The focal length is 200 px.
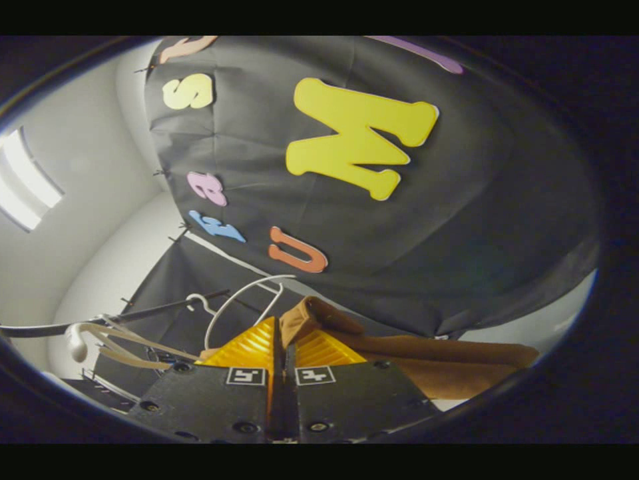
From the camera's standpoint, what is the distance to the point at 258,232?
30.81 inches

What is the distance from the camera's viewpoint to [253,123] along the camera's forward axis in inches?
16.39

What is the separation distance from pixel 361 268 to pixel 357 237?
5.83 inches

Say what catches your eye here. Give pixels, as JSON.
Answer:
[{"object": "rail", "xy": [120, 319]}, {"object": "garment", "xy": [438, 363]}]

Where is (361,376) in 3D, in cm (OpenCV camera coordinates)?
(2.1, 6.2, 6.2)

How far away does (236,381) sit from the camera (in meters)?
0.053

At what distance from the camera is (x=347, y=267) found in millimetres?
741

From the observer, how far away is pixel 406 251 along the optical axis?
60.5 centimetres

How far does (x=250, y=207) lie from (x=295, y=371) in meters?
0.704

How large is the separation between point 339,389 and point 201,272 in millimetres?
1231

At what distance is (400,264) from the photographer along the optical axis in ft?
2.111

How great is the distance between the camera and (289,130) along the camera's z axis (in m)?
0.418

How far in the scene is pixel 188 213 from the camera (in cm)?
85.9

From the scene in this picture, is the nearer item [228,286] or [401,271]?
[401,271]

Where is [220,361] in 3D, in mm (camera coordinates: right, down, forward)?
(-45, 67, 71)

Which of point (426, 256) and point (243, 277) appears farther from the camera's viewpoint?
point (243, 277)

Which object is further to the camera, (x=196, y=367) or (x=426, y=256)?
(x=426, y=256)

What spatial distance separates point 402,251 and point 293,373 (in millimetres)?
612
